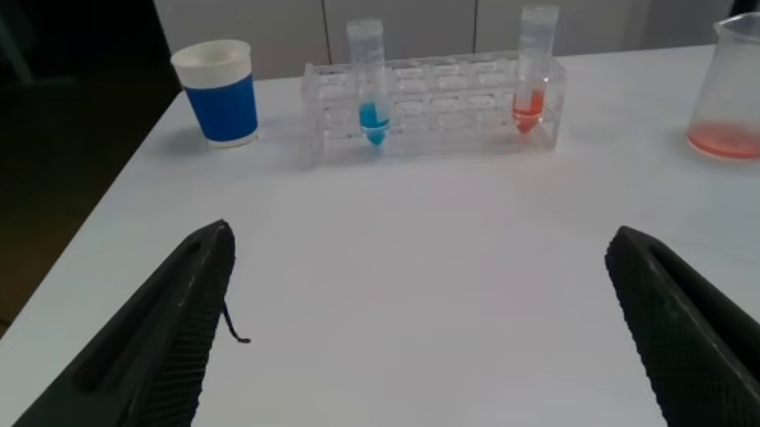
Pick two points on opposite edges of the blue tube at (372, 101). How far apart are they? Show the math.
Physical size ≈ 11.3 cm
Opposite edges: (363, 19), (377, 146)
Size in pixels = √((377 − 363)² + (146 − 19)²) = 128 px
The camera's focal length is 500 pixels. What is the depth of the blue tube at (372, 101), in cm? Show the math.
Distance = focal length × physical size ÷ size in pixels = 500 × 11.3 ÷ 128 = 44.1 cm
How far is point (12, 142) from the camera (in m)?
2.42
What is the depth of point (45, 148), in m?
2.33
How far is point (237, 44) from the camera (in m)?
0.51
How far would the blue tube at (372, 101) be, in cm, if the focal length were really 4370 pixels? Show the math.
Distance = focal length × physical size ÷ size in pixels = 4370 × 11.3 ÷ 128 = 385.8 cm
